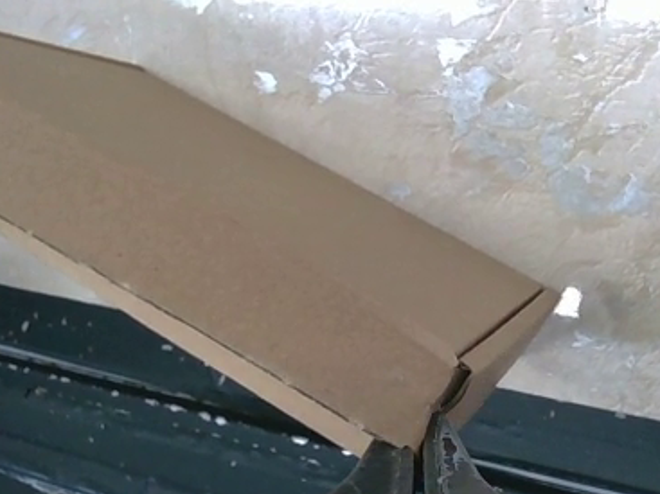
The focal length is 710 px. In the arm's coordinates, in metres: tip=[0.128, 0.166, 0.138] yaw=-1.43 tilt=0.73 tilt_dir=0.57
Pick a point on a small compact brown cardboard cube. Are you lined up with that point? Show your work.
Small compact brown cardboard cube: pixel (333, 302)
Spot straight below the gripper: (543, 324)
Offset right in the image: about -0.025 m
Offset up in the image: about 0.025 m
Image right, in the arm's axes = (cos(yaw), sin(yaw)) = (cos(-1.43), sin(-1.43)) = (0.140, -0.990)
Image up, in the arm's axes = (-sin(yaw), cos(yaw)) = (0.990, 0.140)
Move = offset right * image right + offset up * image up = -0.025 * (0.140, -0.990) + 0.025 * (0.990, 0.140) = (0.021, 0.028) m
Target = tip + move = (0.128, 0.166) + (0.021, 0.028) = (0.149, 0.194) m
Length of the move = sqrt(0.021^2 + 0.028^2) = 0.035 m
Lined up (within 0.02 m)? 0.035 >= 0.02, so no
